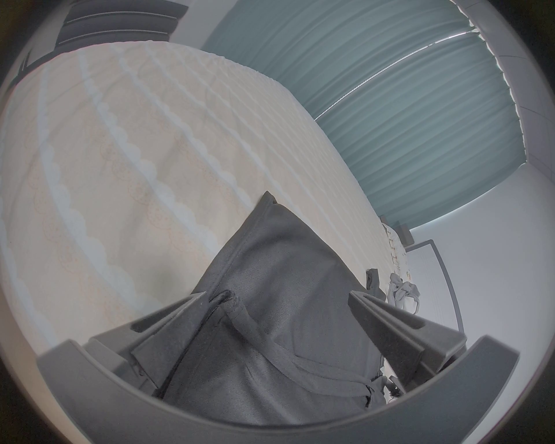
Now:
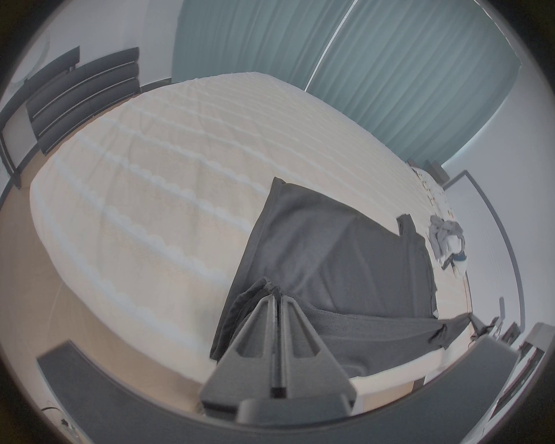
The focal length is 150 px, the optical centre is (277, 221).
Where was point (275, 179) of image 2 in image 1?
[266, 193]
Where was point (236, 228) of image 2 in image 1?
[195, 243]
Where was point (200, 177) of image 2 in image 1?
[174, 153]
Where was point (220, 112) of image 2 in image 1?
[231, 96]
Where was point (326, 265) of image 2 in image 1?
[298, 319]
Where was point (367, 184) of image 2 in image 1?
[349, 230]
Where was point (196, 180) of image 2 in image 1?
[167, 154]
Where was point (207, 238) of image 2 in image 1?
[149, 246]
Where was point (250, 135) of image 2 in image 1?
[253, 133]
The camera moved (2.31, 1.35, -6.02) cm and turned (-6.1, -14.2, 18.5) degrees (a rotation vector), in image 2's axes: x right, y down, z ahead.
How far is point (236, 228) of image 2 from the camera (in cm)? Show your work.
Match in image 1: (195, 243)
Lens distortion: too large to triangulate
Depth by eye ≈ 20.2 cm
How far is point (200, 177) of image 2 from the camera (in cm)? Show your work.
Match in image 1: (174, 153)
Lens distortion: too large to triangulate
Depth by eye ≈ 21.8 cm
